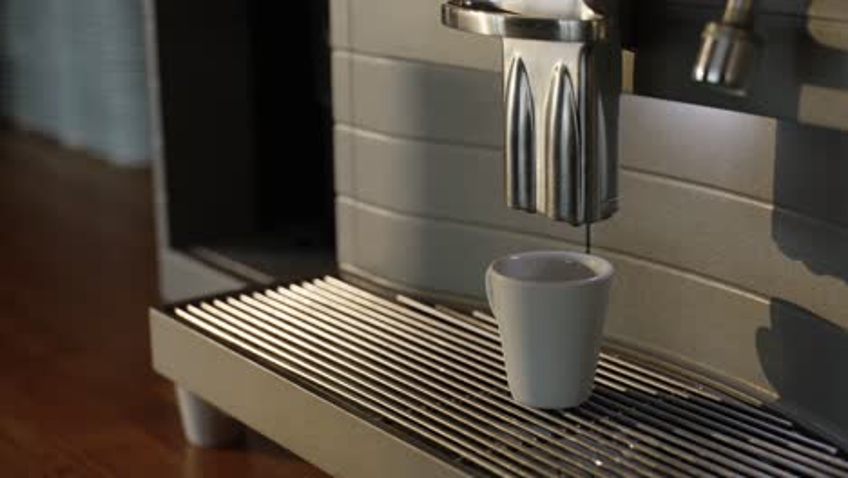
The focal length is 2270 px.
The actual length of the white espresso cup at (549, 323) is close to seven centimetres.
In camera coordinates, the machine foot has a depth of one hundred twenty-three centimetres.
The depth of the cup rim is one hundred nine centimetres.
